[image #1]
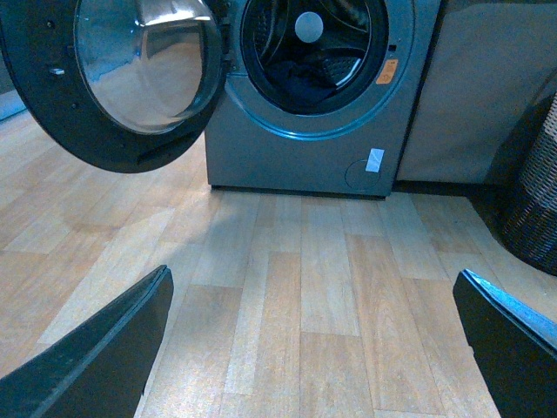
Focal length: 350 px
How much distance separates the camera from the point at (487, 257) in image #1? About 99.0 centimeters
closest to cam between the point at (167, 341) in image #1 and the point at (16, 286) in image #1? The point at (167, 341) in image #1
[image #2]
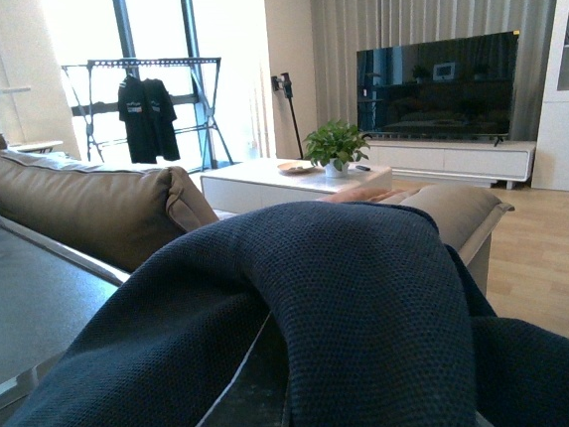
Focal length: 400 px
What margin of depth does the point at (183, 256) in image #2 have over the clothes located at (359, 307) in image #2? About 3.6 centimeters
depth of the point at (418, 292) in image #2 About 7.1 centimeters
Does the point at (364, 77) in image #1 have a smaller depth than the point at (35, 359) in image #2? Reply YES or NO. NO
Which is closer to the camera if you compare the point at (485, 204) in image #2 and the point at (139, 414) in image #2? The point at (139, 414) in image #2
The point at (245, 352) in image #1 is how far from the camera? About 70.2 centimeters
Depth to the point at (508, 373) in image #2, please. About 9.1 centimeters
